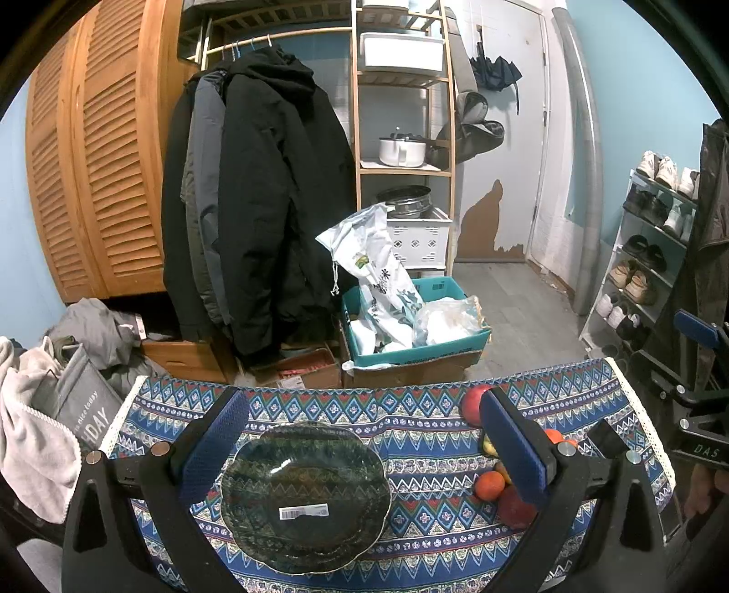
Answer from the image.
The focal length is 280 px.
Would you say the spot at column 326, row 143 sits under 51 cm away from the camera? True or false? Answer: False.
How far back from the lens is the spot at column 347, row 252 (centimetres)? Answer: About 59.4 cm.
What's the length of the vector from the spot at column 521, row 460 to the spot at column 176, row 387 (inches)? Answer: About 24.2 in.
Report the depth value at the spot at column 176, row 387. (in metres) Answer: About 0.478 m.
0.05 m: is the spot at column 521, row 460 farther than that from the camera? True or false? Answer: True.
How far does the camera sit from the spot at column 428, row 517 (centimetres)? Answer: About 29.7 cm.
